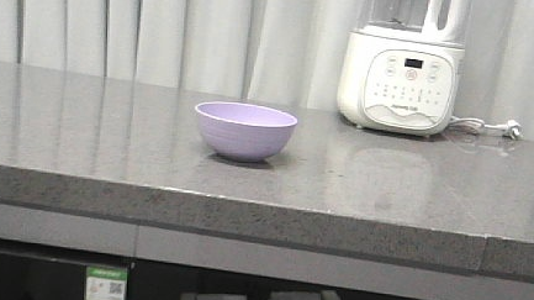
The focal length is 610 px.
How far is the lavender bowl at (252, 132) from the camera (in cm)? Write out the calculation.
Actual size ≈ 11.5 cm
Endpoints: (198, 128), (289, 135)
Size in the image = sqrt((289 - 198)^2 + (135 - 128)^2) = 91 px
Distance = focal length * actual size / size in the image = 610 * 11.5 / 91 = 77.1 cm
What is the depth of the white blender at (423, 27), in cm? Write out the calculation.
Actual size ≈ 19.0 cm
Endpoints: (360, 15), (464, 36)
Size in the image = sqrt((464 - 360)^2 + (36 - 15)^2) = 106 px
Distance = focal length * actual size / size in the image = 610 * 19.0 / 106 = 109.3 cm
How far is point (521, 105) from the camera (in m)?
1.248
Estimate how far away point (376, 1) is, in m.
1.116
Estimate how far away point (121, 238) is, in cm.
67.4
